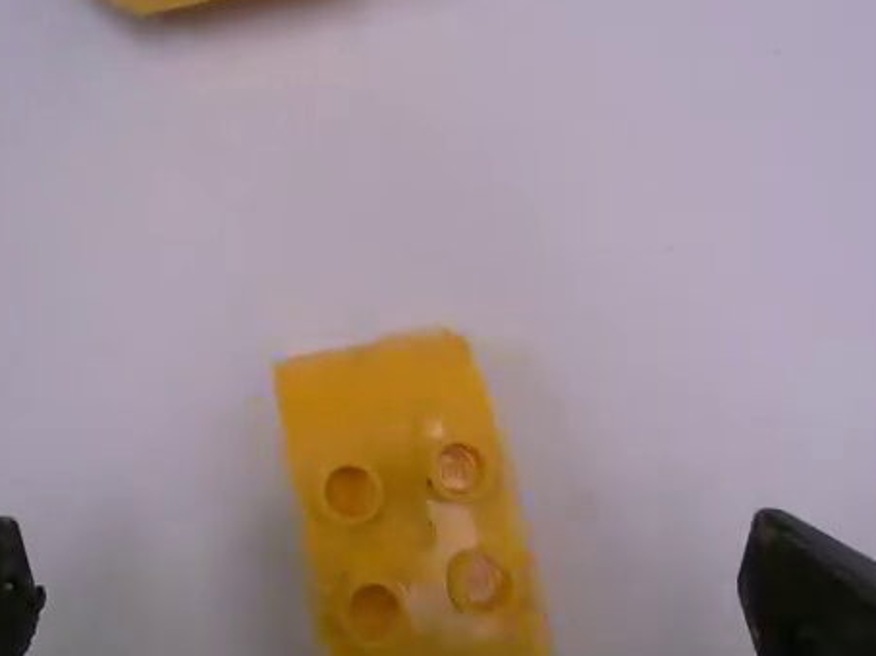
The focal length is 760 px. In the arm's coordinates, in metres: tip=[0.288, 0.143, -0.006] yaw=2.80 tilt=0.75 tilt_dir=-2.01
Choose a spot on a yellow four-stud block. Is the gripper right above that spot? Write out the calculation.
Yellow four-stud block: pixel (408, 388)
Spot straight below the gripper: (382, 556)
Error right in the image ≈ 0.003 m
Error up in the image ≈ 0.023 m
Image right, in the arm's axes = (cos(yaw), sin(yaw)) = (cos(2.80), sin(2.80)) = (-0.942, 0.335)
Image up, in the arm's axes = (-sin(yaw), cos(yaw)) = (-0.335, -0.942)
Move = error right × image right + error up × image up = 0.003 × (-0.942, 0.335) + 0.023 × (-0.335, -0.942) = (-0.011, -0.021) m
Goal = tip + move = (0.288, 0.143) + (-0.011, -0.021) = (0.277, 0.122) m
Distance to move = √((-0.011)² + (-0.021)²) = 0.024 m
Lined up (within 0.02 m)? 0.024 ≥ 0.02, so no
